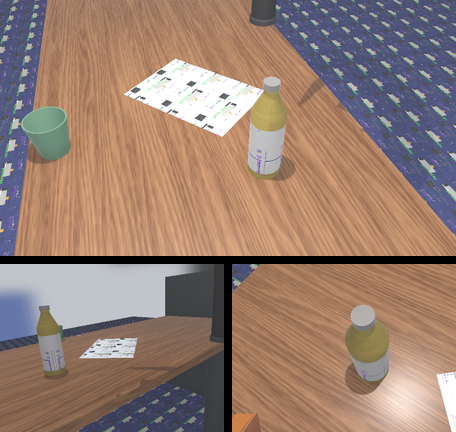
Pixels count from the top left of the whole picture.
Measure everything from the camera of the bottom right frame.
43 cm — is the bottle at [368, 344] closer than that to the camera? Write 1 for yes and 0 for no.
1

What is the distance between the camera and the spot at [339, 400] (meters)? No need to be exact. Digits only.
0.45

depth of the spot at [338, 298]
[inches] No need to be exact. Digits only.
21

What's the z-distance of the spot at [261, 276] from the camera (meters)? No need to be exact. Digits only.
0.61

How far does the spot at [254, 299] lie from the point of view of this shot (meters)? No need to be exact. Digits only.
0.59

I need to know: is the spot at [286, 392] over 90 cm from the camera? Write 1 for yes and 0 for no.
0

